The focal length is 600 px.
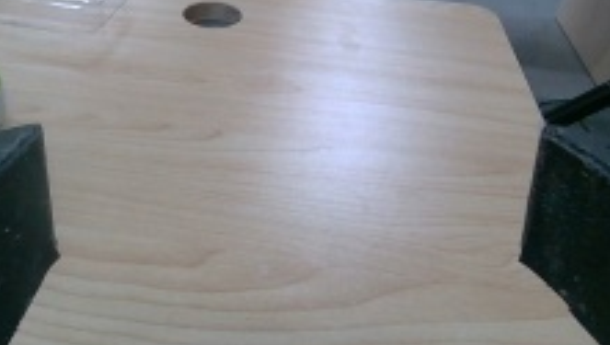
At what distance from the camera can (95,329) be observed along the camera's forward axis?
0.257 meters

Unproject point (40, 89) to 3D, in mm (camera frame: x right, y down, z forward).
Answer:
(-177, -55, 384)

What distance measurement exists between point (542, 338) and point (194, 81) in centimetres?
26.4

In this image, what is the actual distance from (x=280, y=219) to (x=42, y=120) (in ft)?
0.545

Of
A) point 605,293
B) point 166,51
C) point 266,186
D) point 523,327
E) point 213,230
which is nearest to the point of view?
point 605,293

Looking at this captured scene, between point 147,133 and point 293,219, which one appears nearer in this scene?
point 293,219

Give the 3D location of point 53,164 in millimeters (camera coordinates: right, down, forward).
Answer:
(-143, -5, 332)

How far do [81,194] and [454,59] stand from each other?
0.981ft

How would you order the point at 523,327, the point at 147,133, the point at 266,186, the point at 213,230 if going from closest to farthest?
1. the point at 523,327
2. the point at 213,230
3. the point at 266,186
4. the point at 147,133

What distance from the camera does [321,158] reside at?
361 mm

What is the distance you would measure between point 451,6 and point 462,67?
0.112m

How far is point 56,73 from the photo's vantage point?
0.402 metres

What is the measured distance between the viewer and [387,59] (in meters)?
0.462

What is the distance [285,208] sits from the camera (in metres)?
0.326

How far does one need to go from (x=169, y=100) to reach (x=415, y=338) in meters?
0.218

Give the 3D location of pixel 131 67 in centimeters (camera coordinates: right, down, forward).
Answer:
(-12.5, -7.5, 41.8)

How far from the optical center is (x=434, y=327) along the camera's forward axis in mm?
278

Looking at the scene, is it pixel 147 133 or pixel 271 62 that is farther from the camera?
pixel 271 62

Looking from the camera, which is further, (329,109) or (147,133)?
(329,109)

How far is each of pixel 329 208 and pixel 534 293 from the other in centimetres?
10.8

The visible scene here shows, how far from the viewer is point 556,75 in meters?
1.782

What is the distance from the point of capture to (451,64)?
0.463 metres

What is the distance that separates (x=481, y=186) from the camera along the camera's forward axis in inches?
14.04
